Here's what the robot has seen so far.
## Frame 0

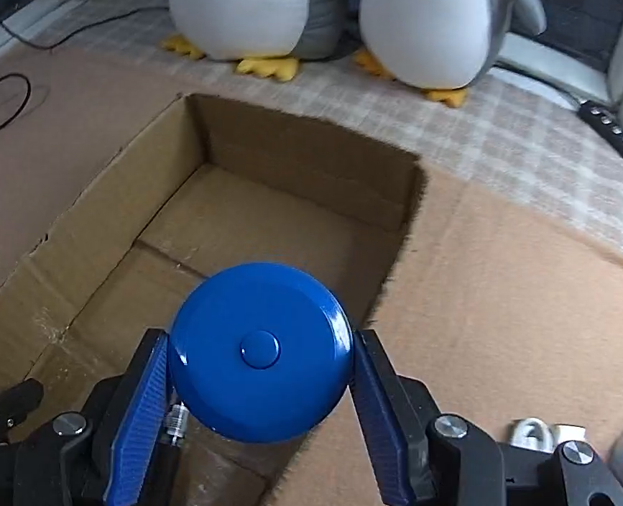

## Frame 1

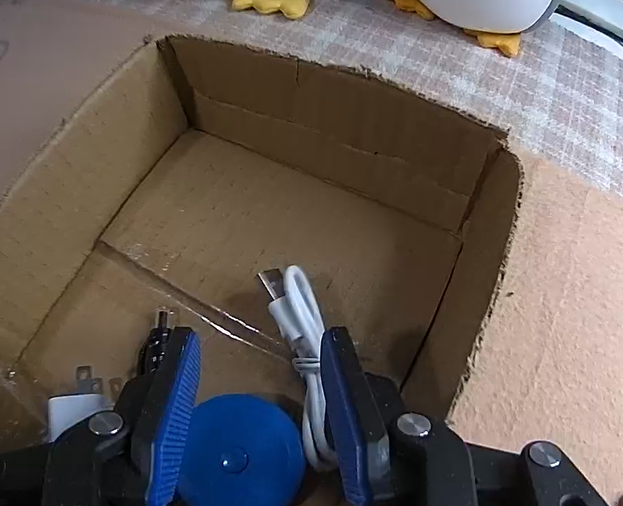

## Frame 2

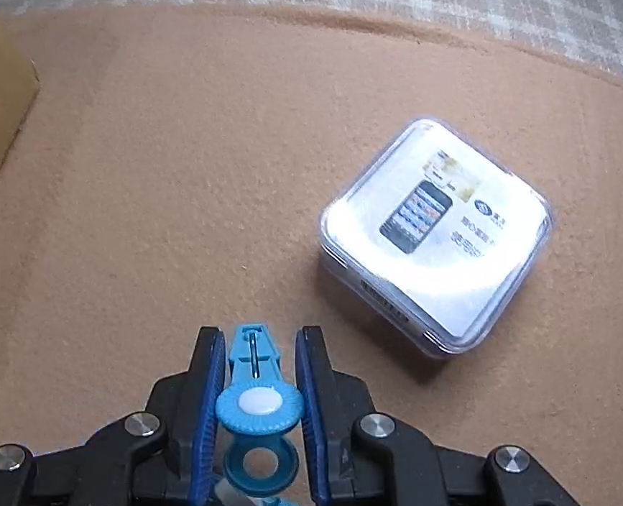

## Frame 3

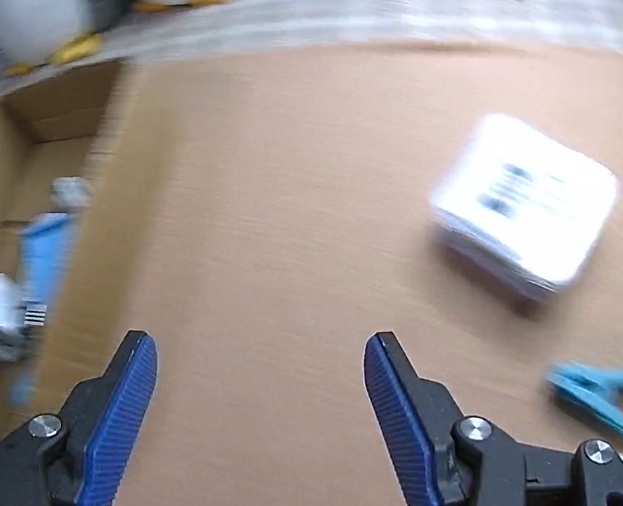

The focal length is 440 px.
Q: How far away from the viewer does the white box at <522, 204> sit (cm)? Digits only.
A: 18.4
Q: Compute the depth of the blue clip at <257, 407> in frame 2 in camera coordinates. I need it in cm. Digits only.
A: 9.5
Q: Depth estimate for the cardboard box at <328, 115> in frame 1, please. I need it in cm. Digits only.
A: 17.8
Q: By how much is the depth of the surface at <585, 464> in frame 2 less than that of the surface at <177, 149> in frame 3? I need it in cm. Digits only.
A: 14.2
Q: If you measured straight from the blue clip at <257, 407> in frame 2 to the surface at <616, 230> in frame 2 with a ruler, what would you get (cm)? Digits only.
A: 18.0
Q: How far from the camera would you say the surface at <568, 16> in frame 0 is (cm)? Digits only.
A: 33.4
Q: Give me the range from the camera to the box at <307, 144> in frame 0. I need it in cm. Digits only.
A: 26.0
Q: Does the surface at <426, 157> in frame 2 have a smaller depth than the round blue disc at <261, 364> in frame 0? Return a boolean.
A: false
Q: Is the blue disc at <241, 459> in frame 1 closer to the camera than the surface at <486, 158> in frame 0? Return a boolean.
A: true
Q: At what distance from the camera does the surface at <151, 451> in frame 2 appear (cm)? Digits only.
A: 7.2
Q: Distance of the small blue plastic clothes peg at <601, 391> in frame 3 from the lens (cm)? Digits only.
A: 15.6
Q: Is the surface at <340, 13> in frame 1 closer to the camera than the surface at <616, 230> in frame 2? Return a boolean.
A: false
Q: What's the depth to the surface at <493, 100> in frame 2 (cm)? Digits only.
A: 19.7
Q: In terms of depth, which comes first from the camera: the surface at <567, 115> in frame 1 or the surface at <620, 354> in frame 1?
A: surface at <620, 354> in frame 1
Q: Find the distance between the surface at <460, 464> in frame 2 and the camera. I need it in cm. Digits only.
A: 7.7
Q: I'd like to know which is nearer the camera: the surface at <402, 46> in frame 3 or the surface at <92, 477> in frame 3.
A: surface at <92, 477> in frame 3
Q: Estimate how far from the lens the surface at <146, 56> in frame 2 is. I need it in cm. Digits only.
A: 21.3
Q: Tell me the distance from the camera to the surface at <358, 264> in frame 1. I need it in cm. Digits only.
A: 18.8
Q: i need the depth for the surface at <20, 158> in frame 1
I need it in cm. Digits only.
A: 23.0
